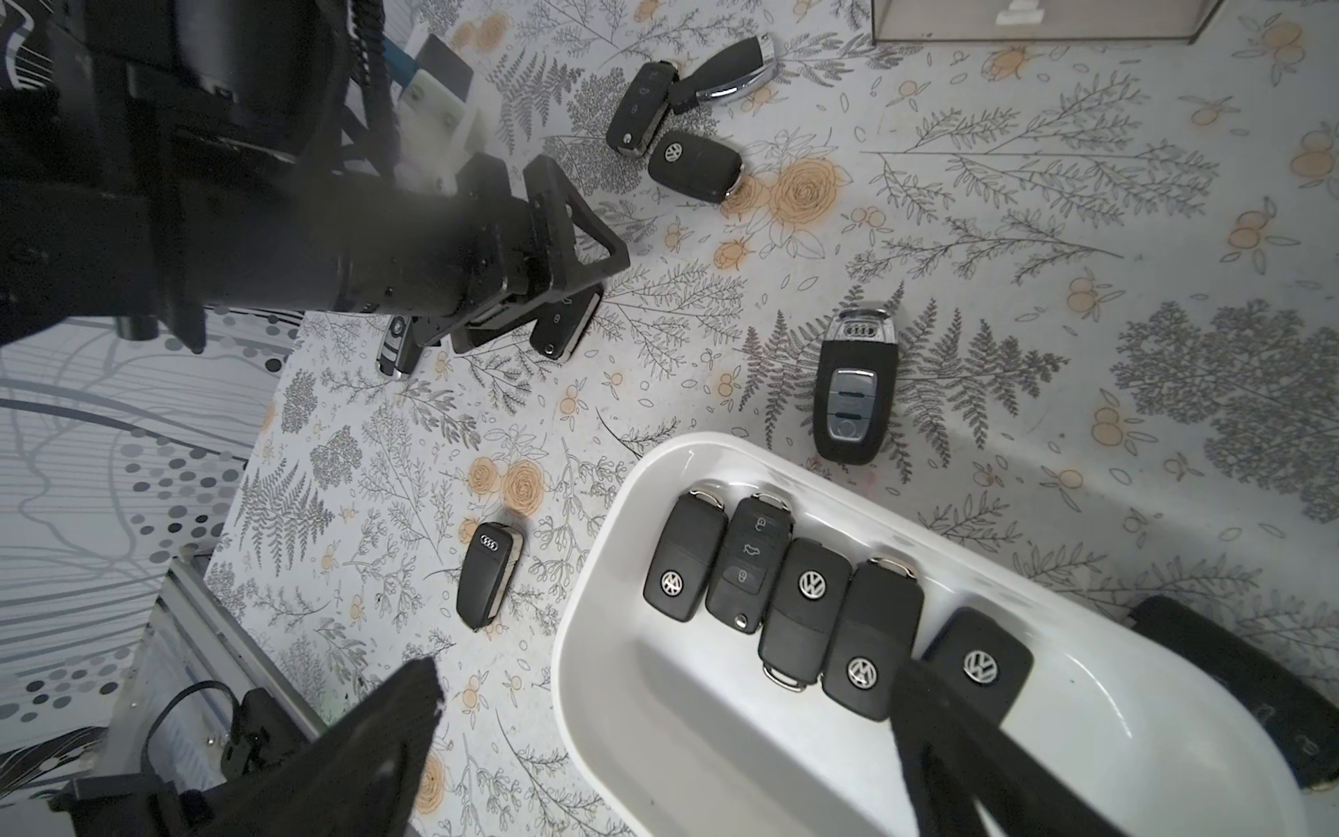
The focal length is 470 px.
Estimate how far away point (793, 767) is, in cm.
23.8
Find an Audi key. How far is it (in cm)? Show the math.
Location: (489, 575)
Opposite edges: (466, 625), (504, 524)
Apparent size = √((504 − 466)² + (625 − 524)²) = 108 px
Physical size ≈ 7.0 cm
Distance = focal length × physical size / apparent size = 470 × 7.0 / 108 = 30.5 cm
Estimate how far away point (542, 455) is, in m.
0.340
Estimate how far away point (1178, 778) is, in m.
0.186
